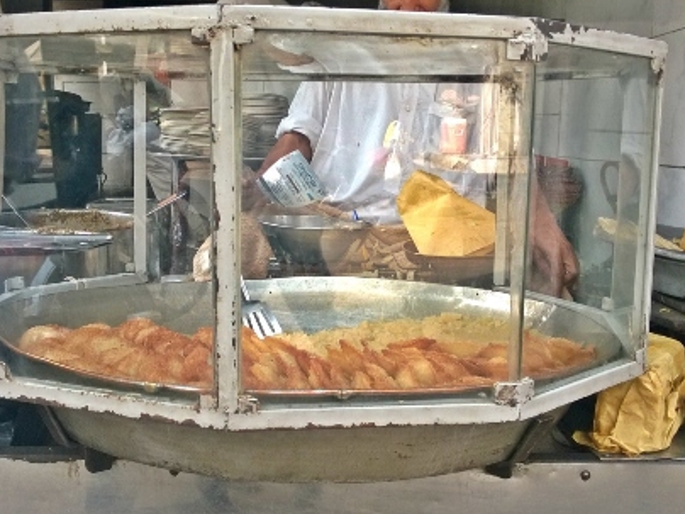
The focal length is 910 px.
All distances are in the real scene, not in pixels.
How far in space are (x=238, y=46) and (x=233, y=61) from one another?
0.02 m

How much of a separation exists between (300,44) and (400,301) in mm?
729

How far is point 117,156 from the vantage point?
1.95 metres

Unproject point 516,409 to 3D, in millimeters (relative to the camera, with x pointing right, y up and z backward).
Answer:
(293, -258, -1547)

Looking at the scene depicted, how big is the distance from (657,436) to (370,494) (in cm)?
63

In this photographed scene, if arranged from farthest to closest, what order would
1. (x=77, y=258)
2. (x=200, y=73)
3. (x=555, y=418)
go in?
(x=77, y=258) → (x=555, y=418) → (x=200, y=73)

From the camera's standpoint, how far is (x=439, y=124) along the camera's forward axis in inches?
74.0

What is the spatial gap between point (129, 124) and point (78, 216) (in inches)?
9.7

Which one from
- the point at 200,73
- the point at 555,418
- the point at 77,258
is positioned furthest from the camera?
the point at 77,258

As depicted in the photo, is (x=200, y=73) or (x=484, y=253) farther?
(x=484, y=253)

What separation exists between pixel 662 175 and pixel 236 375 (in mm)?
2254

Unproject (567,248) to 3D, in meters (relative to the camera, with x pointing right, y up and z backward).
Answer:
(0.45, 0.02, -1.86)

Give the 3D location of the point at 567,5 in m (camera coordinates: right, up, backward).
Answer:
(1.06, 1.18, -4.35)

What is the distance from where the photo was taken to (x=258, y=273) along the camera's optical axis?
1666 millimetres

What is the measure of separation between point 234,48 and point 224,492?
3.25 feet

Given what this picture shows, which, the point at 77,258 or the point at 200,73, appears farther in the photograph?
the point at 77,258

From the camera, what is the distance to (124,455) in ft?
5.60

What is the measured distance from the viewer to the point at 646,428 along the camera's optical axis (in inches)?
78.6

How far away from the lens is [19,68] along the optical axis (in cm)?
163

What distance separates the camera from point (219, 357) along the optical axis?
1460 mm

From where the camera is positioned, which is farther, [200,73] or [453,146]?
[453,146]

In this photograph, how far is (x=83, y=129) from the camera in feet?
6.02

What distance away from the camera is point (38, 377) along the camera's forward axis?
1608 mm
